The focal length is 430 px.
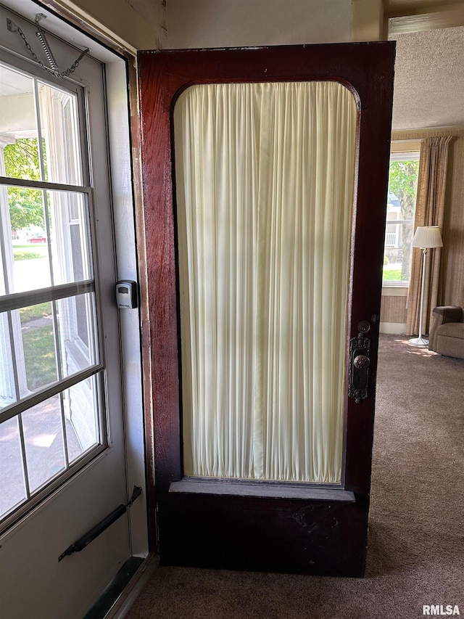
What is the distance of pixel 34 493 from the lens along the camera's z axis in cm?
128

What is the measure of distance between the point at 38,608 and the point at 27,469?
0.43 metres

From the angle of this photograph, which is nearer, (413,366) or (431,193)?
(413,366)

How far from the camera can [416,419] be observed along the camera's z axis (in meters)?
3.15

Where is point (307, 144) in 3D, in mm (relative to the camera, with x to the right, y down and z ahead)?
(259, -568, 1493)

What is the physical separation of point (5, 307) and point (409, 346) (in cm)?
475

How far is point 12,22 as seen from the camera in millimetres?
1130

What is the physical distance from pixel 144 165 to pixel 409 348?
4.27 m

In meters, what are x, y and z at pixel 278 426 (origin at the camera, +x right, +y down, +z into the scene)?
(0.18, 0.45, 1.68)

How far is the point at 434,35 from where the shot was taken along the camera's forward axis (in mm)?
2664

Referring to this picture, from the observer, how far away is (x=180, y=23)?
162 cm

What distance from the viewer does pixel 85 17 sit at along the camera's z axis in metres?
1.19

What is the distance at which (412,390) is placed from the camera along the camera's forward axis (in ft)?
12.2

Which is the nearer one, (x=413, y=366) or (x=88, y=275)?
(x=88, y=275)

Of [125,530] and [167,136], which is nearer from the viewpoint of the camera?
[167,136]

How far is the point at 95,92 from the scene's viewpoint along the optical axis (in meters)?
1.46

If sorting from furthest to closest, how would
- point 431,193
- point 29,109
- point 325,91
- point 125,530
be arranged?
point 431,193, point 125,530, point 325,91, point 29,109

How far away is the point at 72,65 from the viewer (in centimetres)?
133

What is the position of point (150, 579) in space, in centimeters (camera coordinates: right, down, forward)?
(-32, 107, 171)

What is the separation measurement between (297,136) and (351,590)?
1.70 m

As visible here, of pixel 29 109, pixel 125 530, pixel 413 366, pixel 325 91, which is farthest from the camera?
pixel 413 366

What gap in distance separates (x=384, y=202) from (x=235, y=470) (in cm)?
115

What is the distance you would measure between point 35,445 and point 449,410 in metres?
3.05
